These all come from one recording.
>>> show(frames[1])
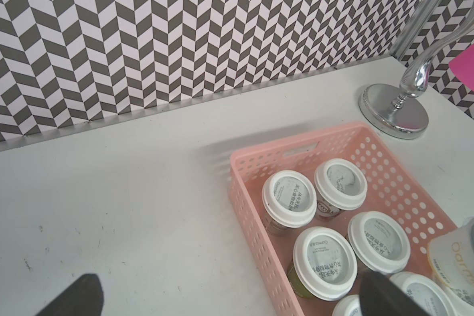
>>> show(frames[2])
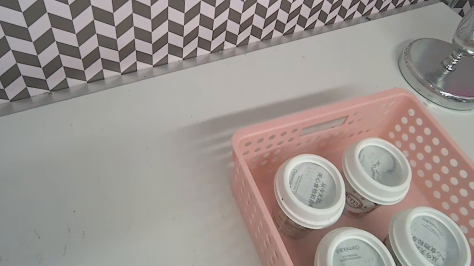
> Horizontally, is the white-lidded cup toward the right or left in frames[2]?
right
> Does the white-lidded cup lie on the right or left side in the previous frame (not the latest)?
right
